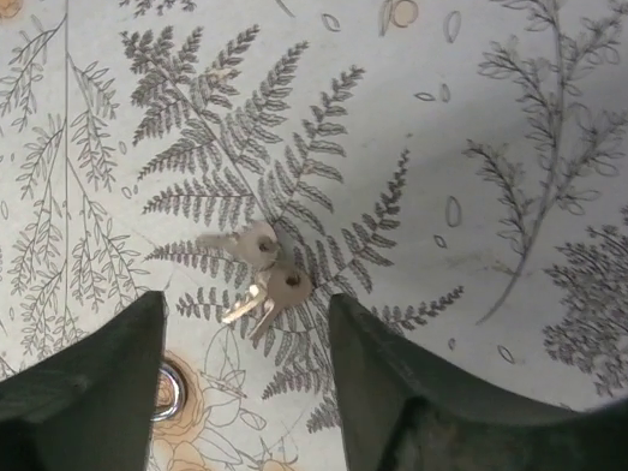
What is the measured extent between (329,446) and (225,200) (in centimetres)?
9.2

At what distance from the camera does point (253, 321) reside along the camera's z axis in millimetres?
181

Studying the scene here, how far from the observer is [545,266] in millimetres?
150

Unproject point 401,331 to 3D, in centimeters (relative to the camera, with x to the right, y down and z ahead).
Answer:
(2.6, 3.0, 16.5)

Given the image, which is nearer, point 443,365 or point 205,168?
point 443,365

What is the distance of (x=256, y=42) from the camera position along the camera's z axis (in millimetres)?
167

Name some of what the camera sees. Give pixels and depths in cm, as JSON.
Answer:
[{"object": "desk", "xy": [515, 126], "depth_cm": 14.8}]

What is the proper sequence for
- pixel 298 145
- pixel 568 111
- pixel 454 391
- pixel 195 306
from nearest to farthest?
1. pixel 454 391
2. pixel 568 111
3. pixel 298 145
4. pixel 195 306

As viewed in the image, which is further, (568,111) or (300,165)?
(300,165)

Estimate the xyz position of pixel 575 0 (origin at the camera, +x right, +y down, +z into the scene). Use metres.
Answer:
(0.065, -0.059, 0.140)

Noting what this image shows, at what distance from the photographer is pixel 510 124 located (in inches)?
5.82

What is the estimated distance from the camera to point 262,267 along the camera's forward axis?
17.7cm

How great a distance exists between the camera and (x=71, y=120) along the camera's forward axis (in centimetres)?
19.4

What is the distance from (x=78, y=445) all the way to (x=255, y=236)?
113mm

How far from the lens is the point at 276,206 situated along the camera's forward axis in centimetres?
17.2

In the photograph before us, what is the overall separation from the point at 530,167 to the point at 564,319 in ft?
0.139

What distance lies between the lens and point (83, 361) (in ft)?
0.288

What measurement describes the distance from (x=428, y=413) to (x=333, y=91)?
0.115m
